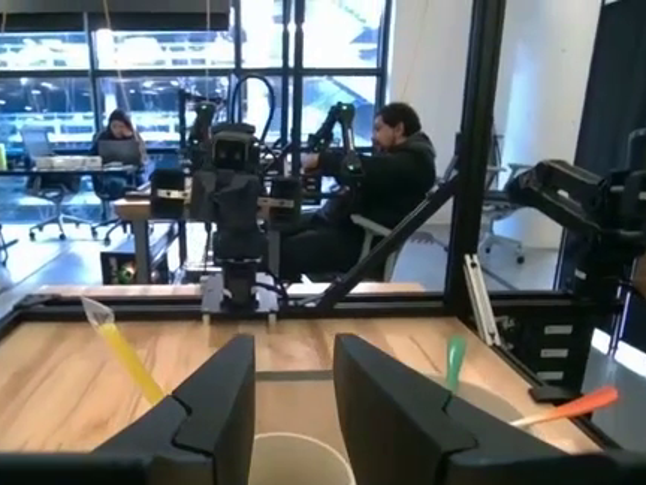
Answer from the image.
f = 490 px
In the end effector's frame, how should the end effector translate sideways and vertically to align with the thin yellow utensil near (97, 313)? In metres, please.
Shift 0.069 m left and 0.021 m down.

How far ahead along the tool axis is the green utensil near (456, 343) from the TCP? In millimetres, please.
About 338 mm, forward only.

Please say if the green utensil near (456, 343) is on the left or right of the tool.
Hmm, right.

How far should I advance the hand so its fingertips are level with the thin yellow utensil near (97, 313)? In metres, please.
0.070 m ahead.

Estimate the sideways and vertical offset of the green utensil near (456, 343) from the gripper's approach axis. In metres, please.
Move the gripper 0.193 m right and 0.176 m down.

